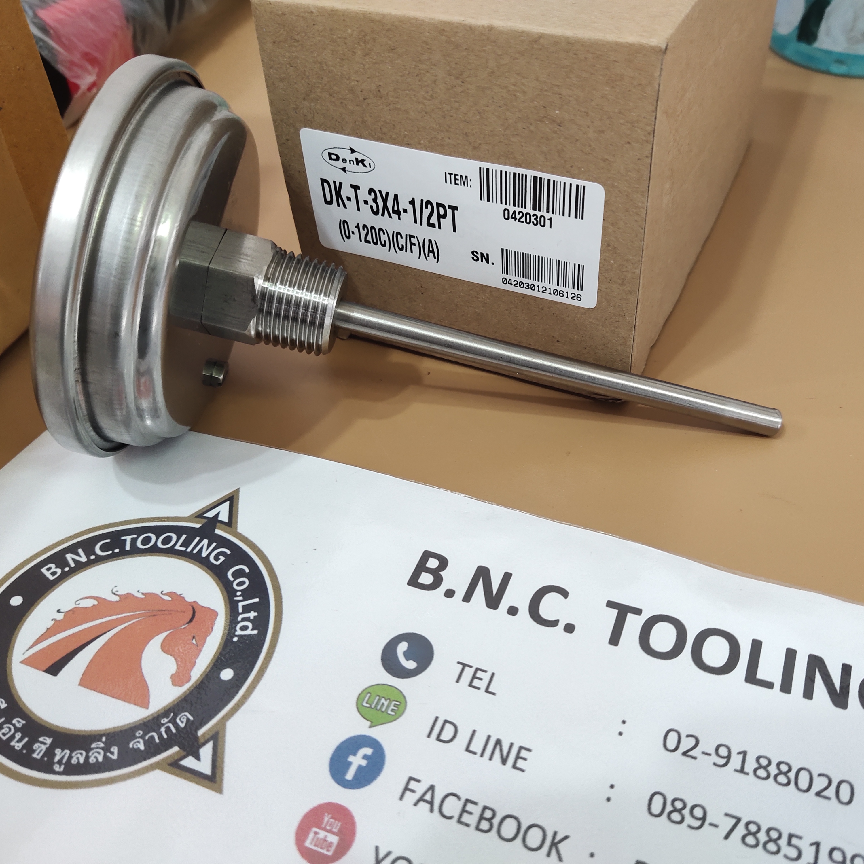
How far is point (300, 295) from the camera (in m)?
0.160
